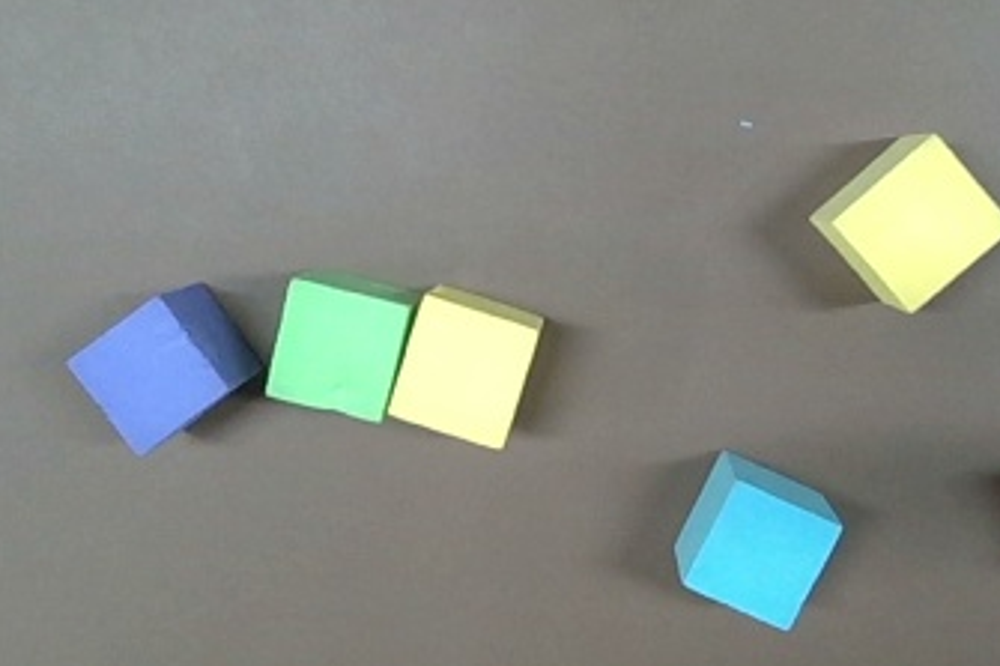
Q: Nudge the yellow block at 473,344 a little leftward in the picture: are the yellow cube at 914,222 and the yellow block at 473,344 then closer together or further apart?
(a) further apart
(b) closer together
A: a
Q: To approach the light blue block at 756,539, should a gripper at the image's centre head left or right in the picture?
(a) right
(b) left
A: a
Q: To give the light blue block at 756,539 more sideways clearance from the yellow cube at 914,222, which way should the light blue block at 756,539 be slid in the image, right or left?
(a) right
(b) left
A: b
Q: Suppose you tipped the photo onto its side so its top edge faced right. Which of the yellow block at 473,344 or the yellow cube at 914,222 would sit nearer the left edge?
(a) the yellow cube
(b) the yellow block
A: b
